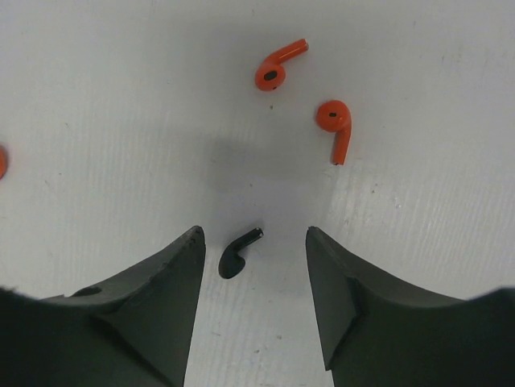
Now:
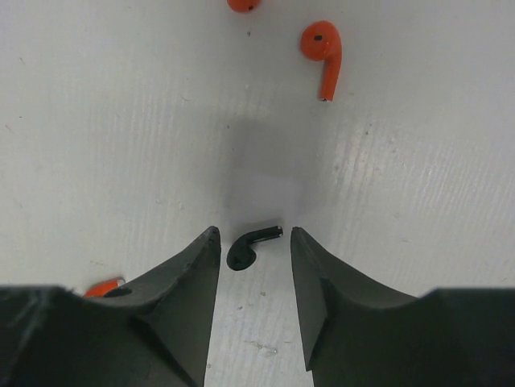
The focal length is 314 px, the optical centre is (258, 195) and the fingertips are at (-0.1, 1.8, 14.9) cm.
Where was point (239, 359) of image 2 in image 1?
out of view
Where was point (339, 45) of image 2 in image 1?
[349, 121]
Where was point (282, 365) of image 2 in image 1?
out of view
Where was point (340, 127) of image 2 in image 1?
[350, 187]
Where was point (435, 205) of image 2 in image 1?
[434, 253]
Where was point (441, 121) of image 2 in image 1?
[437, 182]
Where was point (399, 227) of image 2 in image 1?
[403, 274]
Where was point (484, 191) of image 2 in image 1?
[476, 242]
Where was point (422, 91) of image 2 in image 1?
[420, 158]
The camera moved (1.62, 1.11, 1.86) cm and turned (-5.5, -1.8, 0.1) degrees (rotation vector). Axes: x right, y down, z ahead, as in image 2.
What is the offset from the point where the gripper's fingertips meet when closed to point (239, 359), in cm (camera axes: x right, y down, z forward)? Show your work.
In image 1: out of view, so can't triangulate
Depth ≈ 19.0 cm
Right of the camera = (x - centre x) * depth / focal length = (239 - 258) * 19.0 / 314 = -1.1 cm
Down from the camera = (y - centre y) * depth / focal length = (359 - 195) * 19.0 / 314 = 9.9 cm
Offset = (right, down, depth) - fingertips = (-1.1, 9.9, 19.0) - (-0.1, 1.8, 14.9) = (-1.0, 8.1, 4.1) cm
Is that point where the fingertips would close? no
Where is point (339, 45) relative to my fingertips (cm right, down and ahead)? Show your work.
In image 1: (349, 121)
Lens distortion: small
With the camera's turn undone = (349, 121) rotated by (5.5, 1.8, -0.1) degrees = (362, 87)
Disparity in y = 87 - 45 = 42 px
Pixels from centre = 87 - 195 = -108 px
Depth = (focal length * move down - pixels from centre * move ahead) / disparity = (314 * 1.11 - (-108) * 1.86) / 42 = (348.54 - (-200.88)) / 42 = 549.42 / 42 = 13.1 cm
Right of the camera = (x - centre x) * depth / focal length = (339 - 258) * 13.1 / 314 = 3.4 cm
Down from the camera = (y - centre y) * depth / focal length = (45 - 195) * 13.1 / 314 = -6.3 cm
Offset = (right, down, depth) - fingertips = (3.4, -6.3, 13.1) - (-0.1, 1.8, 14.9) = (3.5, -8.1, -1.8) cm
Is that point where the fingertips would close? no
